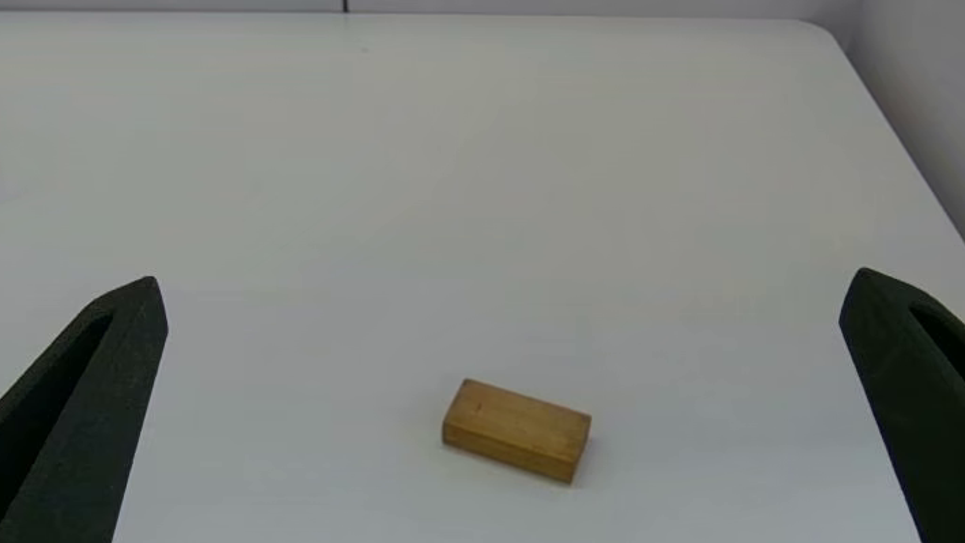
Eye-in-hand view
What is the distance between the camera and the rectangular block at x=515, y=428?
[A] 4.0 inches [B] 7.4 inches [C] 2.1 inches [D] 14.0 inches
[D] 14.0 inches
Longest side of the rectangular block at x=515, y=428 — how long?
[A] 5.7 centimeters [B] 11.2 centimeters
[A] 5.7 centimeters
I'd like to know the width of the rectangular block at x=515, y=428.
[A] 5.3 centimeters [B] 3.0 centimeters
[B] 3.0 centimeters
